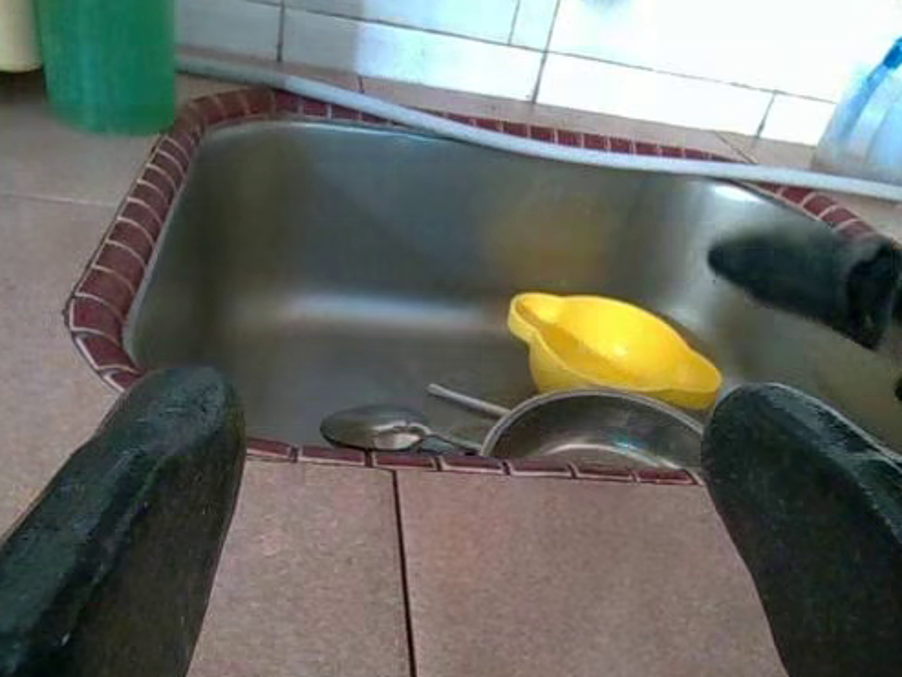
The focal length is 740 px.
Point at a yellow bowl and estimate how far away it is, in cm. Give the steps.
Position in the image: (588, 341)
Opposite edges: (519, 337), (709, 361)
Apparent size = √((709 − 519)² + (361 − 337)²) = 192 px
Physical size ≈ 12.5 cm
Depth = focal length × physical size ÷ apparent size = 740 × 12.5 ÷ 192 = 48.2 cm
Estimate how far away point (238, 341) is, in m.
0.463
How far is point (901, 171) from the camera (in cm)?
50.7
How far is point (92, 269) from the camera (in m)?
0.253
